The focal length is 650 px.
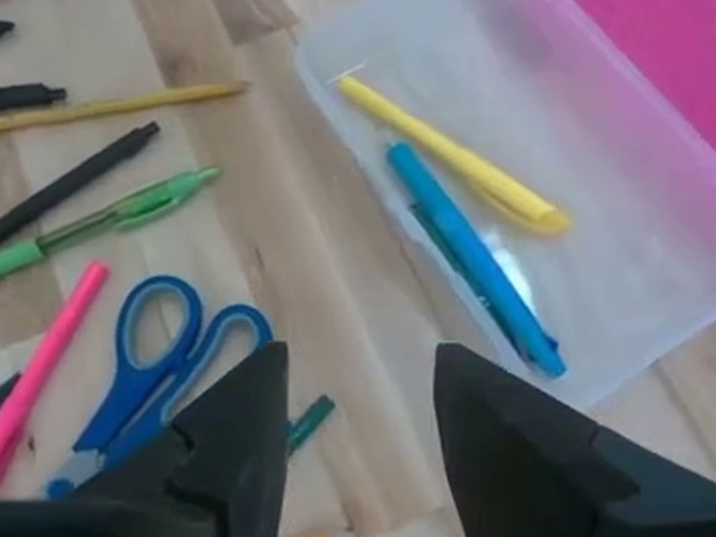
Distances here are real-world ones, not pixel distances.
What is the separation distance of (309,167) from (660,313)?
0.598 feet

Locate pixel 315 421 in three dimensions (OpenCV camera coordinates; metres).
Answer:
(-0.020, 0.069, 0.295)

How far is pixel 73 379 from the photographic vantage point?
29.9cm

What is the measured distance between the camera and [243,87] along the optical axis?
0.349m

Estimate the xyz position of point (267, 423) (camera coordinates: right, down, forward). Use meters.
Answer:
(-0.011, 0.019, 0.078)

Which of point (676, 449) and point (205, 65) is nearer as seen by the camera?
point (676, 449)

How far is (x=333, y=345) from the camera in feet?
1.014

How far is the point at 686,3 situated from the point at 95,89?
12.97 inches

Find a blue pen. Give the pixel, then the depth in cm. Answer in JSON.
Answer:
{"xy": [474, 261], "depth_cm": 31.0}

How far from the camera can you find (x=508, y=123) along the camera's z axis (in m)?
0.345

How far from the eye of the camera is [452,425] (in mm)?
97

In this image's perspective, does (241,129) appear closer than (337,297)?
No

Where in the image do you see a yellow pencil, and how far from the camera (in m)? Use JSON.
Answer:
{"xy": [77, 113], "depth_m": 0.339}

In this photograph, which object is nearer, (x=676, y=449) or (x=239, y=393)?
(x=239, y=393)

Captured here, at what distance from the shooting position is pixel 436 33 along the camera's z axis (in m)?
0.363

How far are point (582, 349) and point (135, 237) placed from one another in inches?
8.74

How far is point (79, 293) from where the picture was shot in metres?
0.306

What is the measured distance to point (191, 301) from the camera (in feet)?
0.995

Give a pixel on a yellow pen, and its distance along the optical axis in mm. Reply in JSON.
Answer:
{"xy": [446, 151], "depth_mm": 329}

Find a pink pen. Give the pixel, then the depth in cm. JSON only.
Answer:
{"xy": [29, 379], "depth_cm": 29.2}

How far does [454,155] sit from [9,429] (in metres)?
0.248

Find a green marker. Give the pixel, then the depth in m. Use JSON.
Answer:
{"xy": [91, 221], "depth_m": 0.317}
